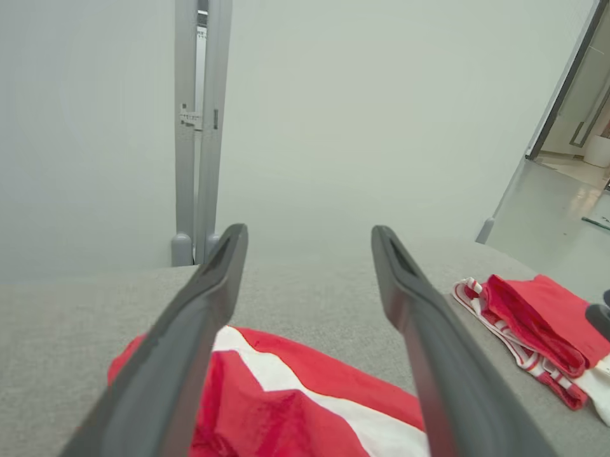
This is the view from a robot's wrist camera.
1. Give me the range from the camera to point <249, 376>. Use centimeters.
Roughly 19.3 cm from the viewpoint.
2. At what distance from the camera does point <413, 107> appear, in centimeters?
Somewhere near 71.5 cm.
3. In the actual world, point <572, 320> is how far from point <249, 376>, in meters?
Straight line: 0.392 m.
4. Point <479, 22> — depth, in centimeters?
The depth is 66.8 cm.
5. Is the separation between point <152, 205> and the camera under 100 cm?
Yep.
